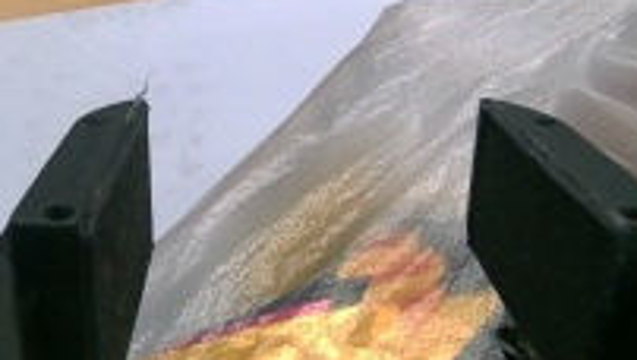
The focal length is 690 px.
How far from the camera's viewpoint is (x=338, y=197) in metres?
0.160

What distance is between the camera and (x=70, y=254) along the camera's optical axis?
0.069m

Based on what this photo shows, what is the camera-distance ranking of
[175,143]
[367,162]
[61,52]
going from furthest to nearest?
[61,52], [175,143], [367,162]

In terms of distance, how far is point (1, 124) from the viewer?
1.181 feet

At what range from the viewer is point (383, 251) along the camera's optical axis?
0.151 meters

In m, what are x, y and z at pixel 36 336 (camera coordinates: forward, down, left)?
(0.072, 0.017, 0.030)

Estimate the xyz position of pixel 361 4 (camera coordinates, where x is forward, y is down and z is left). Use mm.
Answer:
(477, -123, -29)

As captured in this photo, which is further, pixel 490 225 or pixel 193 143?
pixel 193 143

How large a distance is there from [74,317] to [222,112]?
1.030 feet

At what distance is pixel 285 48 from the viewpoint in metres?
0.430

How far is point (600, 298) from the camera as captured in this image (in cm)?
7.7

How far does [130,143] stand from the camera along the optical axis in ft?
0.286

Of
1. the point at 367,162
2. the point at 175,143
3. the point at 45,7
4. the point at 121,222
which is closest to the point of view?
the point at 121,222

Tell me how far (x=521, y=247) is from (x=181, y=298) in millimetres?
75

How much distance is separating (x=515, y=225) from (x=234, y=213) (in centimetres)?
7.8

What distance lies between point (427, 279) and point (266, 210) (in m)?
0.038

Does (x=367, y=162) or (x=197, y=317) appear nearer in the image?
(x=197, y=317)

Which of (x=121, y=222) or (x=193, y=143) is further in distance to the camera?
(x=193, y=143)

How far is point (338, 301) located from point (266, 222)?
0.083ft

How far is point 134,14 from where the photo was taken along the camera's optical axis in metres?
0.451

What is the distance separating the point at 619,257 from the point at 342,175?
93 mm

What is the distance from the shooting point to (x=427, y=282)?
144mm

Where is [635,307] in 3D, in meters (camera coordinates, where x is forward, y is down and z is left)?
(0.077, 0.013, -0.033)
